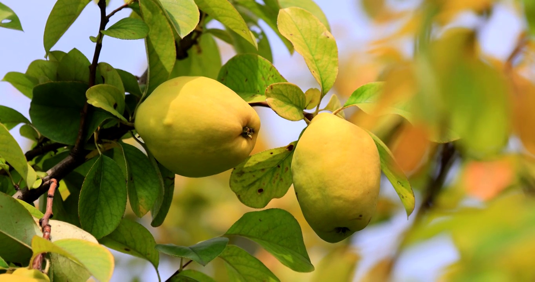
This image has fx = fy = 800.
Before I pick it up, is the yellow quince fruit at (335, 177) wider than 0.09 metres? no
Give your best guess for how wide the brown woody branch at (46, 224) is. about 0.007 metres
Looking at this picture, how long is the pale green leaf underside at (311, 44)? about 0.067 metres
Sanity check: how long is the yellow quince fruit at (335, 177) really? about 0.088 metres
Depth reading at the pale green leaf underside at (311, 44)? about 0.611 metres
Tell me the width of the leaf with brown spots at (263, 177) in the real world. about 0.041 metres
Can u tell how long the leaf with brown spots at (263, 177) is about 0.064 metres
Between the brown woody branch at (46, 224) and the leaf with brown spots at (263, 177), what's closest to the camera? the brown woody branch
